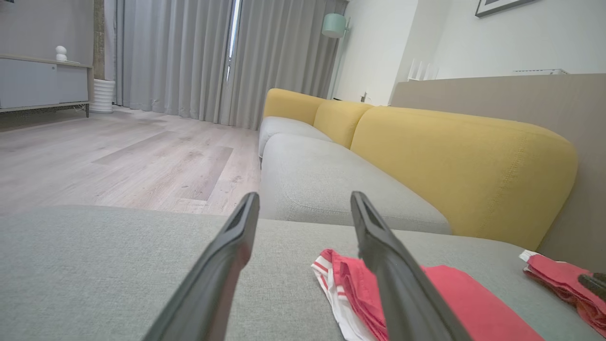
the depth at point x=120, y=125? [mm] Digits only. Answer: 2193
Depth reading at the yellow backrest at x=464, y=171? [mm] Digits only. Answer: 753
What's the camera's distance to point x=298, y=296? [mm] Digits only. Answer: 249
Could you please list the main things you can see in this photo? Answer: Sofa, red cloths, curtains, lamp, cabinet, gripper fingers
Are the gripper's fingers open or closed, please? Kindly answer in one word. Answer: Open
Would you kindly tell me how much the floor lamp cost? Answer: Sorry, the photo can't show its price.
